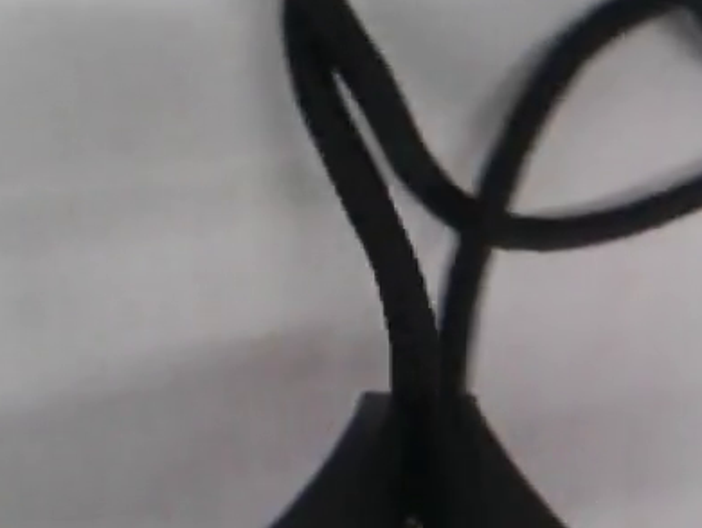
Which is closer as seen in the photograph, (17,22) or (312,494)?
(312,494)

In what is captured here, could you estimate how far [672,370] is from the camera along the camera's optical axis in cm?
18.9

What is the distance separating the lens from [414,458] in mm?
106

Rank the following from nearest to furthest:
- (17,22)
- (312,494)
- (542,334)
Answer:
1. (312,494)
2. (17,22)
3. (542,334)

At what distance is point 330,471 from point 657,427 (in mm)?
122

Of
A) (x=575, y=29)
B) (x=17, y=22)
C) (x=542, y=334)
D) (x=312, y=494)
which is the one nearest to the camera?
(x=312, y=494)

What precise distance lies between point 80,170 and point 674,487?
14.5 centimetres

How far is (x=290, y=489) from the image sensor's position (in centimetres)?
17.3

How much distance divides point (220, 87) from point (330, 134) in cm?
2.0

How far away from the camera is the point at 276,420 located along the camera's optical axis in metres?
0.167

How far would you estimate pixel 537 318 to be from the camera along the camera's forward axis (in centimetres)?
17.6

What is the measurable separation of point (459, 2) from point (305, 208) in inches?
1.75

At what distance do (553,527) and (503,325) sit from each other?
0.302 feet

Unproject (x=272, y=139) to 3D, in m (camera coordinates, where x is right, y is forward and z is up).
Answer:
(-0.013, 0.150, 0.021)

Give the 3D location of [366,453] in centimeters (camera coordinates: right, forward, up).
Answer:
(0.2, 9.8, -2.1)

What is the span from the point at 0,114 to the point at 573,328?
0.369 ft

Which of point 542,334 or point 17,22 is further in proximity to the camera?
point 542,334

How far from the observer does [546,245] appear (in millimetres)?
169

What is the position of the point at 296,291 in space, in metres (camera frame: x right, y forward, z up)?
(-0.010, 0.160, -0.005)

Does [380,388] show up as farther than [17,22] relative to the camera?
Yes

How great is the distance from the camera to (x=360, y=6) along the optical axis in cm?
14.7

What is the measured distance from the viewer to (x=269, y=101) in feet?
0.487

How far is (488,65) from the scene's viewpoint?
15.6 centimetres
